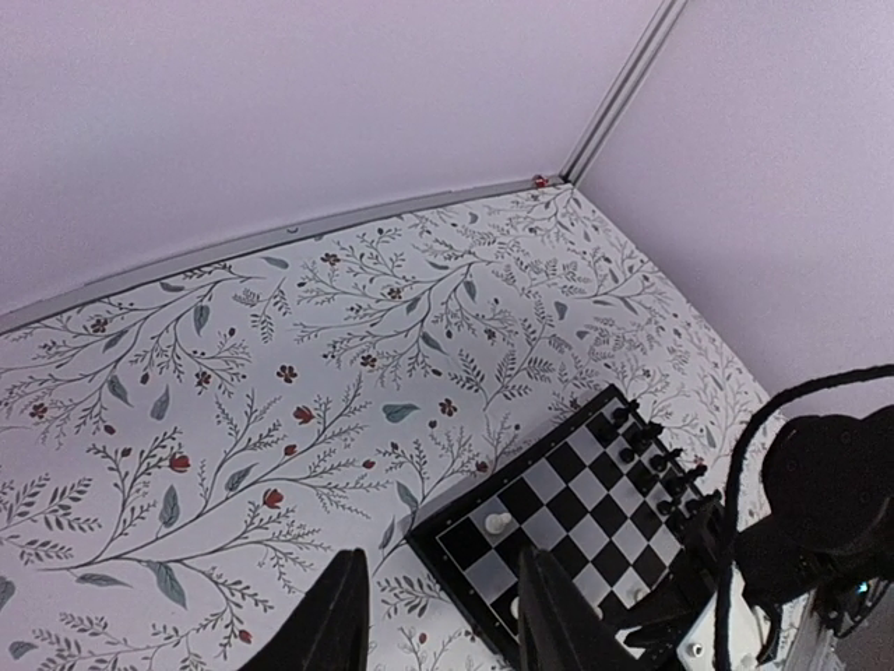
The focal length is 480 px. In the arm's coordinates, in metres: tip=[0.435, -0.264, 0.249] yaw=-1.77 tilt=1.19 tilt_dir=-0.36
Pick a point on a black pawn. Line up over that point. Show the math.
Black pawn: at (660, 462)
Spot straight below the gripper: (316, 631)
Error right in the picture ≈ 0.311 m
Error up in the picture ≈ 0.159 m
Picture right, in the arm's axes = (cos(yaw), sin(yaw)) = (cos(-1.77), sin(-1.77)) = (-0.198, -0.980)
Picture up, in the arm's axes = (-sin(yaw), cos(yaw)) = (0.980, -0.198)
Move = error right · picture right + error up · picture up = 0.311 · (-0.198, -0.980) + 0.159 · (0.980, -0.198) = (0.094, -0.336) m
New position = tip + move = (0.435, -0.264) + (0.094, -0.336) = (0.529, -0.600) m
Length of the move = √(0.094² + (-0.336)²) = 0.349 m
Lined up to begin with (within 0.02 m)? 0.349 ≥ 0.02, so no
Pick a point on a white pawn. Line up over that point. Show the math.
White pawn: at (495, 523)
Spot straight below the gripper: (316, 631)
Error right in the picture ≈ 0.124 m
Error up in the picture ≈ 0.089 m
Picture right, in the arm's axes = (cos(yaw), sin(yaw)) = (cos(-1.77), sin(-1.77)) = (-0.198, -0.980)
Picture up, in the arm's axes = (-sin(yaw), cos(yaw)) = (0.980, -0.198)
Move = error right · picture right + error up · picture up = 0.124 · (-0.198, -0.980) + 0.089 · (0.980, -0.198) = (0.063, -0.139) m
New position = tip + move = (0.435, -0.264) + (0.063, -0.139) = (0.498, -0.403) m
Length of the move = √(0.063² + (-0.139)²) = 0.153 m
Lined up to begin with (within 0.02 m)? 0.153 ≥ 0.02, so no
